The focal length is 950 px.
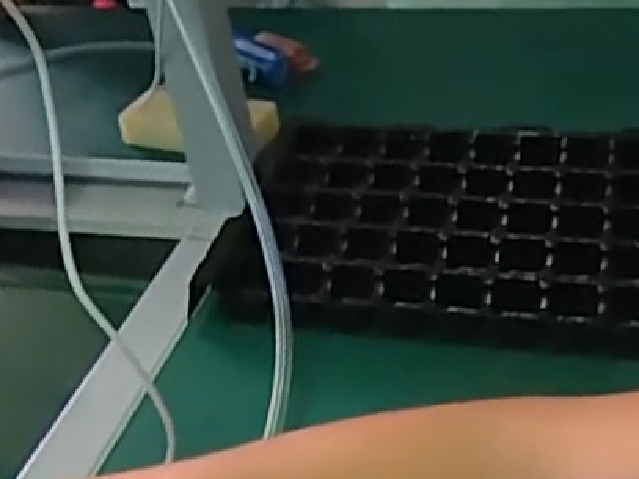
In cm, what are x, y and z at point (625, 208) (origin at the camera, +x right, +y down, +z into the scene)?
(19.3, -2.0, 58.9)

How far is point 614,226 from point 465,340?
0.122m

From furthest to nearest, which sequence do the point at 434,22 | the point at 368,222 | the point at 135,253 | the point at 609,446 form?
the point at 434,22
the point at 135,253
the point at 368,222
the point at 609,446

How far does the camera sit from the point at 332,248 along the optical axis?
1.987 feet

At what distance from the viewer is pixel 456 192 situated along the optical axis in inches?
24.66

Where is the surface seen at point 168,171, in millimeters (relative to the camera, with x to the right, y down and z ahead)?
(-119, -54, 758)

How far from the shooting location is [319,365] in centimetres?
56.8

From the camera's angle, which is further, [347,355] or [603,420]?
[347,355]

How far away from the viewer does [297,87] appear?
0.852 m

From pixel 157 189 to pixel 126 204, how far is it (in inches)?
1.09

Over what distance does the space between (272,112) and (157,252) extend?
143 millimetres

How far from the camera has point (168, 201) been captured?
2.480 ft

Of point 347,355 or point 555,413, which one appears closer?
point 555,413

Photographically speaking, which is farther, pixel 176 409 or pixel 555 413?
pixel 176 409

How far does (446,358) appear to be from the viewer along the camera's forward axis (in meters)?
0.548

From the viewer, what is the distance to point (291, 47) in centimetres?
85.2

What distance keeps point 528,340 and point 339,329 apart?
109mm

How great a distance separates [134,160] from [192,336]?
25.3 cm

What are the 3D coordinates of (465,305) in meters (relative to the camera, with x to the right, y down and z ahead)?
(0.086, 0.039, 0.555)

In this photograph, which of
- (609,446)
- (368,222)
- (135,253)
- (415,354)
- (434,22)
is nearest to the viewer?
(609,446)

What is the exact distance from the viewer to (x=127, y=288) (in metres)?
0.684

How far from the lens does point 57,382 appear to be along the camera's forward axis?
2.777ft
